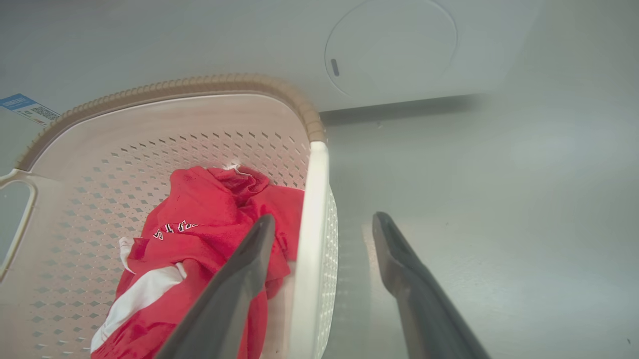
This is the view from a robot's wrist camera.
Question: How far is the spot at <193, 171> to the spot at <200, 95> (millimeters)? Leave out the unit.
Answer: 82

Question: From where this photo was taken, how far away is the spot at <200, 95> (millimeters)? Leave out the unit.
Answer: 177

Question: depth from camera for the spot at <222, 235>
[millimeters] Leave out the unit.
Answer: 213

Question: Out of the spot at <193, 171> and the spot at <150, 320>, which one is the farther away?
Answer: spot at <193, 171>

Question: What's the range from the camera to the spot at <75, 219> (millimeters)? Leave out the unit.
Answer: 228

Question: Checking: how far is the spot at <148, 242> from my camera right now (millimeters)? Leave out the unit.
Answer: 253

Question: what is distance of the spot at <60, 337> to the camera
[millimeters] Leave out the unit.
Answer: 202

